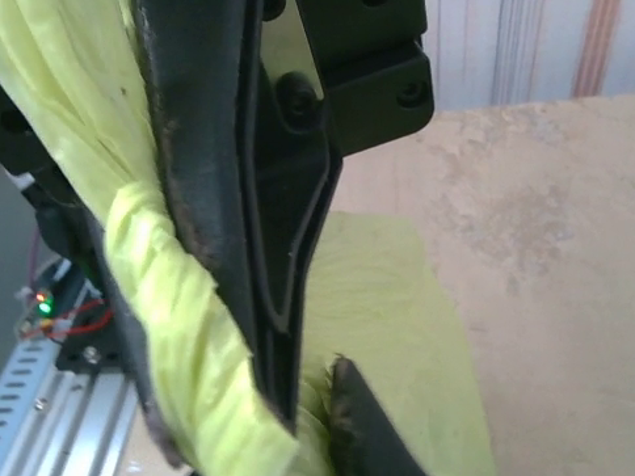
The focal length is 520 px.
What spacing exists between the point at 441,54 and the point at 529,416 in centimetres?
46.3

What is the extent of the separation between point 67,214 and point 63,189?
0.944 feet

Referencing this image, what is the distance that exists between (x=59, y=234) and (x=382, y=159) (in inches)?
13.29

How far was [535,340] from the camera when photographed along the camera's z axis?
1.290 ft

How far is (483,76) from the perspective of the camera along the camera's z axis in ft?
2.198

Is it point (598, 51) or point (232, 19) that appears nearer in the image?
point (232, 19)

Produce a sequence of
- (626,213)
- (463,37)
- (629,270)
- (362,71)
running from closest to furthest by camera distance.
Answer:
(362,71), (629,270), (626,213), (463,37)

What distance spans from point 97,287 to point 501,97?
1.812 ft

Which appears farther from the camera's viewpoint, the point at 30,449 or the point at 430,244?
the point at 430,244

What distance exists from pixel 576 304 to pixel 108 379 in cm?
37.7

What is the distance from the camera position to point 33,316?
460 mm

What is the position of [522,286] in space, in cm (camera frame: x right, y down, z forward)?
(16.8, 4.0, 42.8)

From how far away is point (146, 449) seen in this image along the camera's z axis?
375 mm

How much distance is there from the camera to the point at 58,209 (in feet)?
1.250

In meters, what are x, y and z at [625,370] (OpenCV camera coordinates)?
(0.214, 0.092, 0.367)

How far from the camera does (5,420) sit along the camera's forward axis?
40.6 centimetres

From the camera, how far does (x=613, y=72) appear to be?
0.658 meters

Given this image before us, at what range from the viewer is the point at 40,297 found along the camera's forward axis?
472 mm

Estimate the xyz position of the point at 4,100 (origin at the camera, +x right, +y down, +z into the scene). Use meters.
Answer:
(-0.063, -0.028, 0.101)

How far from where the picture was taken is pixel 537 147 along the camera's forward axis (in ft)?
1.809

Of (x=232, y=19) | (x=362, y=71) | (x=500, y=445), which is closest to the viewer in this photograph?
(x=232, y=19)

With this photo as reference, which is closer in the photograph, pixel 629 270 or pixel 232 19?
pixel 232 19

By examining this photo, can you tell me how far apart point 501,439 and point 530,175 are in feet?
0.920
